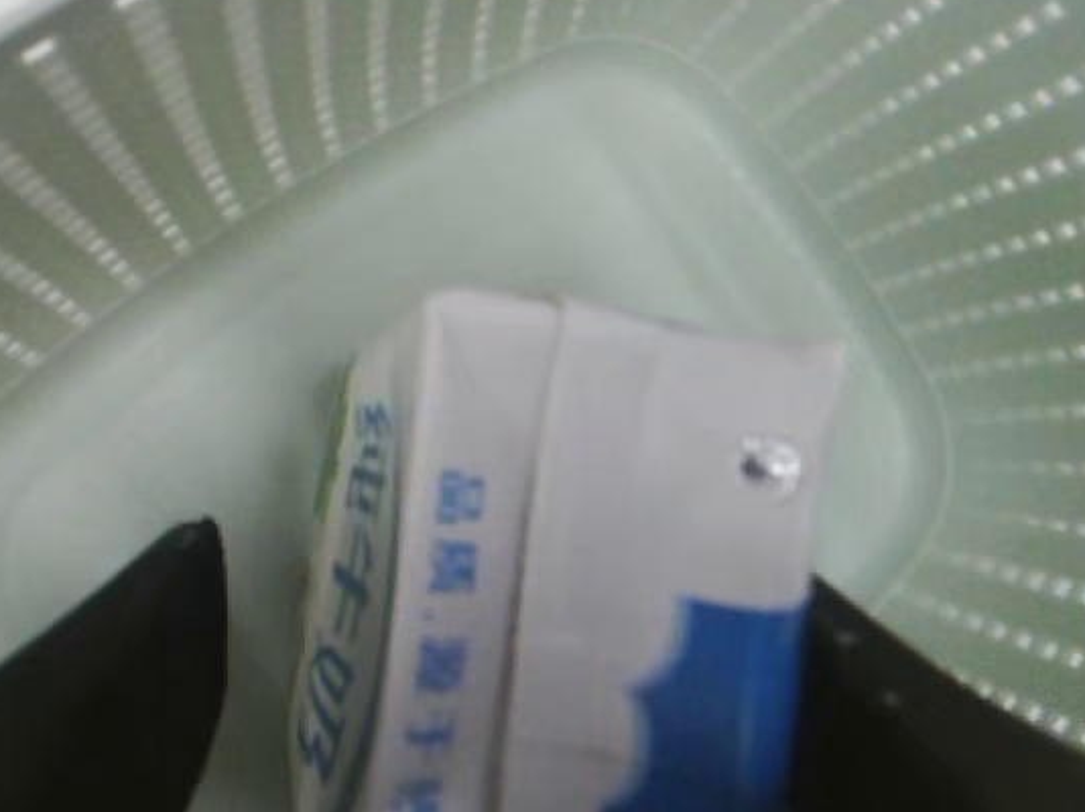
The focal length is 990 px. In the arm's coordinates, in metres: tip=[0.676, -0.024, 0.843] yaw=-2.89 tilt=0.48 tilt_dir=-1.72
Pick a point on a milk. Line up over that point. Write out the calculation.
Milk: pixel (565, 567)
Where the gripper would land: (467, 602)
Offset right in the picture ~ -0.001 m
Offset up in the picture ~ 0.011 m
Picture right, in the arm's axes = (cos(yaw), sin(yaw)) = (cos(-2.89), sin(-2.89)) = (-0.969, -0.249)
Picture up, in the arm's axes = (-sin(yaw), cos(yaw)) = (0.249, -0.969)
Move = offset right * picture right + offset up * picture up = -0.001 * (-0.969, -0.249) + 0.011 * (0.249, -0.969) = (0.004, -0.010) m
New position = tip + move = (0.676, -0.024) + (0.004, -0.010) = (0.680, -0.034) m
Distance to move = sqrt(0.004**2 + (-0.010)**2) = 0.011 m
Lined up before moving (within 0.02 m)? 0.011 < 0.02, so yes
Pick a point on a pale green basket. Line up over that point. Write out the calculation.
Pale green basket: pixel (100, 240)
Where the gripper would land: (467, 602)
Offset right in the picture ~ -0.049 m
Offset up in the picture ~ 0.049 m
Picture right, in the arm's axes = (cos(yaw), sin(yaw)) = (cos(-2.89), sin(-2.89)) = (-0.969, -0.249)
Picture up, in the arm's axes = (-sin(yaw), cos(yaw)) = (0.249, -0.969)
Move = offset right * picture right + offset up * picture up = -0.049 * (-0.969, -0.249) + 0.049 * (0.249, -0.969) = (0.060, -0.035) m
New position = tip + move = (0.676, -0.024) + (0.060, -0.035) = (0.736, -0.059) m
Distance to move = sqrt(0.060**2 + (-0.035)**2) = 0.069 m
Lined up before moving (within 0.02 m)? 0.069 >= 0.02, so no
